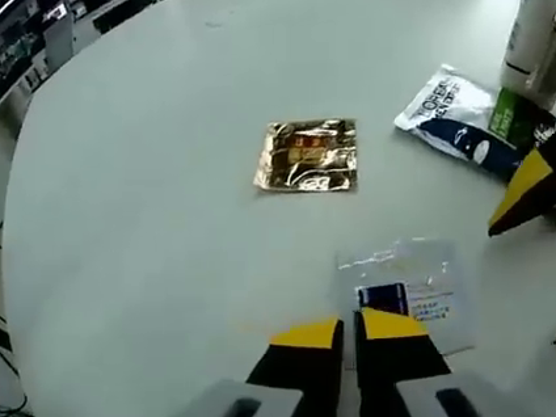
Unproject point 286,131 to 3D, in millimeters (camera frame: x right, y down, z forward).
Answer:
(5, -55, 195)

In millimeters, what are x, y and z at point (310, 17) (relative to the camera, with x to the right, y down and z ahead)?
(32, -260, 314)

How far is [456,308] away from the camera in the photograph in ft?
0.359

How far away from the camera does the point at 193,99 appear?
0.247 meters

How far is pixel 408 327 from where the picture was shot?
80mm

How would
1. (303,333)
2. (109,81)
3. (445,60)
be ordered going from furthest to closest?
(109,81), (445,60), (303,333)

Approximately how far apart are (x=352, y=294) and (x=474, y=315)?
0.064m

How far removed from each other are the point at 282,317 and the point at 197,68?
278 mm

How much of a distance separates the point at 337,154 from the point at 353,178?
23 millimetres

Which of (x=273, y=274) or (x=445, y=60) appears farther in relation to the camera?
(x=445, y=60)

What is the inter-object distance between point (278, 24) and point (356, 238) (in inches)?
12.51

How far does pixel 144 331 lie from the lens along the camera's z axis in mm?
139

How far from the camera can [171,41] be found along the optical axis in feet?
1.208

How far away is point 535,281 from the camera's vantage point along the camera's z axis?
0.100 metres

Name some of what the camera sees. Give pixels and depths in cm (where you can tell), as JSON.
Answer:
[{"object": "white tube", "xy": [539, 3], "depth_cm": 8.8}, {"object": "clear sachet", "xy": [404, 278]}, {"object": "counter", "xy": [135, 134], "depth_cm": 23.9}, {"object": "gold sachet", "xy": [306, 156], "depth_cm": 17.9}]

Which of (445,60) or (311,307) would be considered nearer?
(311,307)

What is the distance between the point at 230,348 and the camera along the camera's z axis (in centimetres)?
12.6

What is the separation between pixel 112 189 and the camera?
0.676 feet
